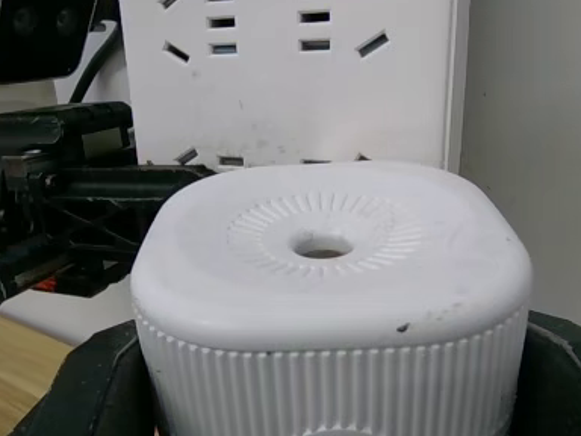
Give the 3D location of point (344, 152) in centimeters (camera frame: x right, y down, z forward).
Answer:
(1.3, -1.6, 15.1)

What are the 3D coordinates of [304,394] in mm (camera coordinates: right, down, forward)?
(2, 21, 70)

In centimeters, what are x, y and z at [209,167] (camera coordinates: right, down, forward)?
(-2.3, -1.4, 16.9)

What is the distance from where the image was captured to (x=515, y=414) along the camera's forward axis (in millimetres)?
91

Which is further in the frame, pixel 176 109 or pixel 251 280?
pixel 176 109

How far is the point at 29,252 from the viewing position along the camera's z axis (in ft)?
0.556

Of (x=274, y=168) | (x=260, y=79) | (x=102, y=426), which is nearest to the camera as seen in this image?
(x=102, y=426)

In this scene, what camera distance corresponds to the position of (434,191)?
0.335 ft

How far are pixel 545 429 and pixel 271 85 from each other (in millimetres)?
104

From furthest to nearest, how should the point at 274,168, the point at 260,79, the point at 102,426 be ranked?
the point at 260,79, the point at 274,168, the point at 102,426

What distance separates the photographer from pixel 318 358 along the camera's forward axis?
2.71 inches

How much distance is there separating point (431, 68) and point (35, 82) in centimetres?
13.0

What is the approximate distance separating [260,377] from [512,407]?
0.124 ft

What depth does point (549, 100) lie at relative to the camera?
0.612 ft

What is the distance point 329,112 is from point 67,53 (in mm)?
103

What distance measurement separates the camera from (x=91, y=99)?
296 millimetres

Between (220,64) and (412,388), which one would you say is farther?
(220,64)

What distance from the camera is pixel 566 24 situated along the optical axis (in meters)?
0.173

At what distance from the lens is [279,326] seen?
0.069 m

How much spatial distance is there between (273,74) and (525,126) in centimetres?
9.2

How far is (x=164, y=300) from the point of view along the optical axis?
0.075 meters

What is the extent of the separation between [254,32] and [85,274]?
0.295 ft
